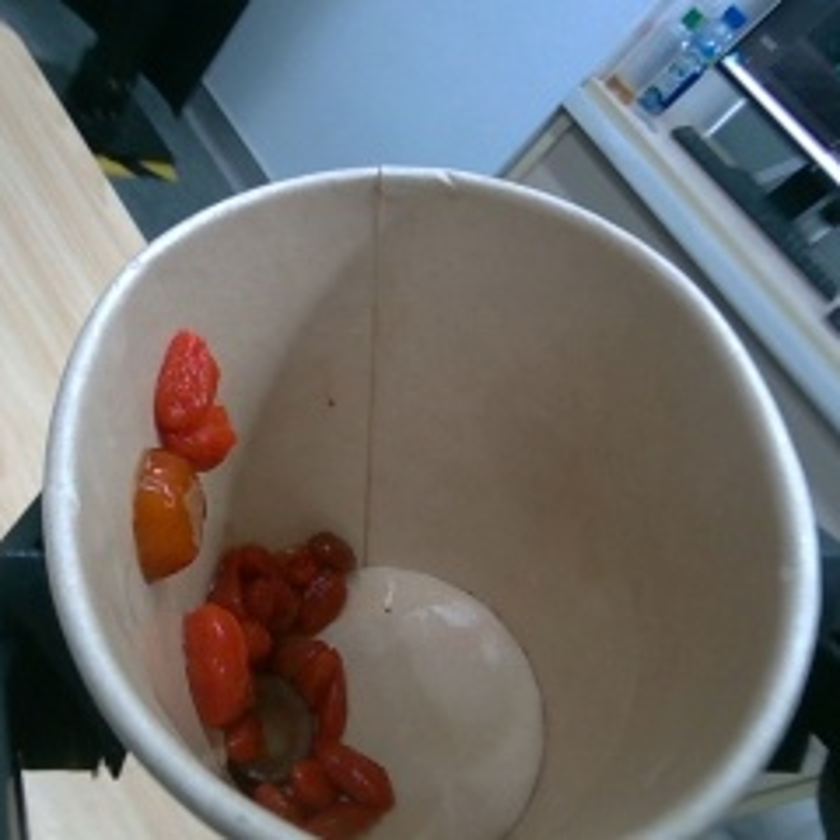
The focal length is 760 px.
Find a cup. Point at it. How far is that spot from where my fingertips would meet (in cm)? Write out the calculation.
Where the fingertips would meet: pixel (380, 464), depth ~ 11.2 cm
Cup: pixel (421, 509), depth ~ 15.2 cm
Ahead = object depth - fingertip depth = 15.2 - 11.2 = 4.0 cm
Right of the fingertips ~ 1.2 cm
Down from the fingertips ~ 1.1 cm
Distance = sqrt(ahead**2 + right**2 + down**2) = sqrt(4.0**2 + 1.2**2 + 1.1**2) = 4.3 cm
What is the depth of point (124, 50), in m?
1.565
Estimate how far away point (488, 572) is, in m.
0.150
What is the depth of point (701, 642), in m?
0.081
